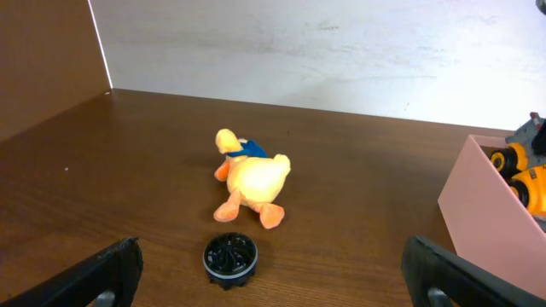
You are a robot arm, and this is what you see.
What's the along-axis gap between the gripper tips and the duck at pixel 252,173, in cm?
20.9 centimeters
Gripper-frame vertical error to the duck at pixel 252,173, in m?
0.090 meters down
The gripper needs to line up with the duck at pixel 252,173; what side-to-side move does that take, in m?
0.024 meters left
